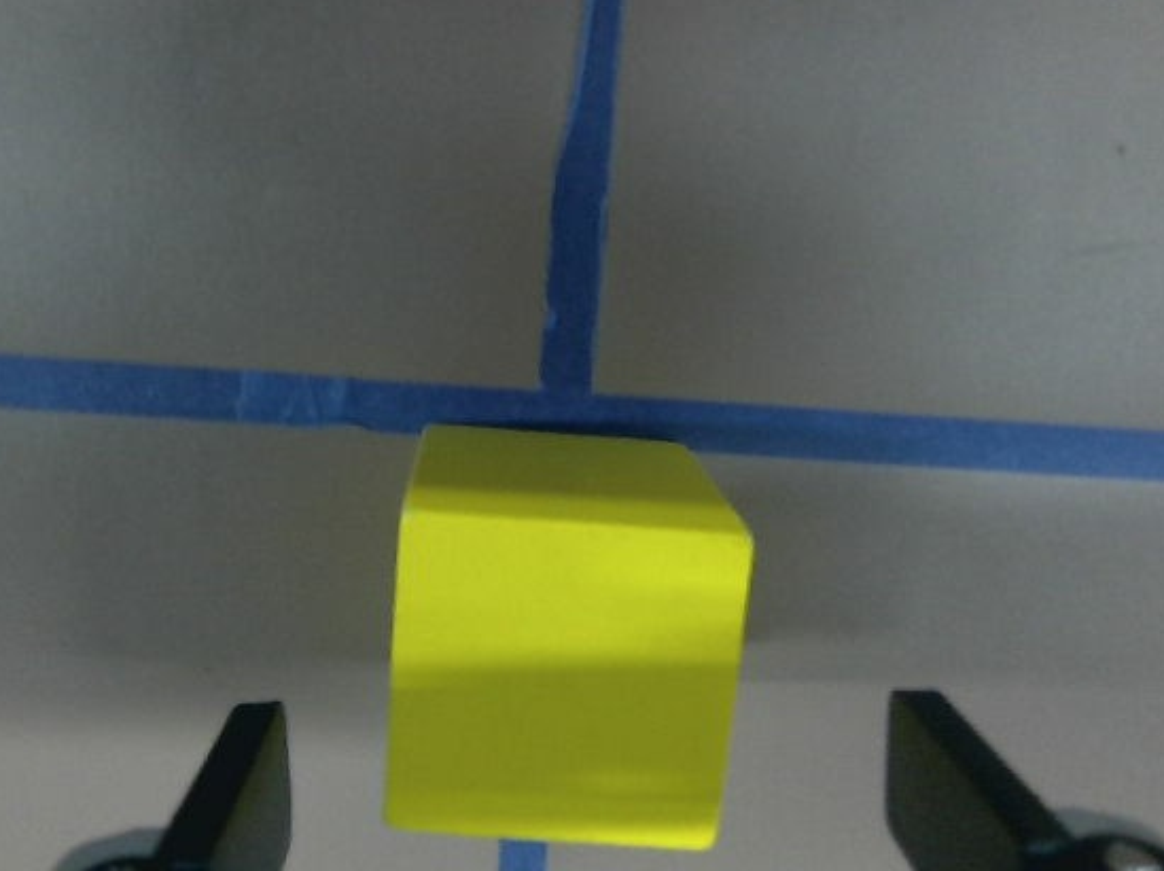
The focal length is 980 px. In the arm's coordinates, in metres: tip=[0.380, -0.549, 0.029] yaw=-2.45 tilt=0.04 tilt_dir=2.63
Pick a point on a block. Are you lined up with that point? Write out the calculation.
Block: pixel (562, 638)
Where the gripper would land: (580, 718)
Error right in the image ≈ -0.004 m
Error up in the image ≈ 0.022 m
Image right, in the arm's axes = (cos(yaw), sin(yaw)) = (cos(-2.45), sin(-2.45)) = (-0.770, -0.638)
Image up, in the arm's axes = (-sin(yaw), cos(yaw)) = (0.638, -0.770)
Move = error right × image right + error up × image up = -0.004 × (-0.770, -0.638) + 0.022 × (0.638, -0.770) = (0.017, -0.014) m
Goal = tip + move = (0.380, -0.549) + (0.017, -0.014) = (0.397, -0.563) m
Distance to move = √(0.017² + (-0.014)²) = 0.022 m
Lined up (within 0.02 m)? 0.022 ≥ 0.02, so no
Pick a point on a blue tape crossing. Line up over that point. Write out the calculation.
Blue tape crossing: pixel (575, 401)
Where the gripper would land: (580, 718)
Error right in the image ≈ 0.002 m
Error up in the image ≈ 0.046 m
Image right, in the arm's axes = (cos(yaw), sin(yaw)) = (cos(-2.45), sin(-2.45)) = (-0.770, -0.638)
Image up, in the arm's axes = (-sin(yaw), cos(yaw)) = (0.638, -0.770)
Move = error right × image right + error up × image up = 0.002 × (-0.770, -0.638) + 0.046 × (0.638, -0.770) = (0.028, -0.037) m
Goal = tip + move = (0.380, -0.549) + (0.028, -0.037) = (0.408, -0.586) m
Distance to move = √(0.028² + (-0.037)²) = 0.046 m
Lined up already (within 0.02 m)? 0.046 ≥ 0.02, so no
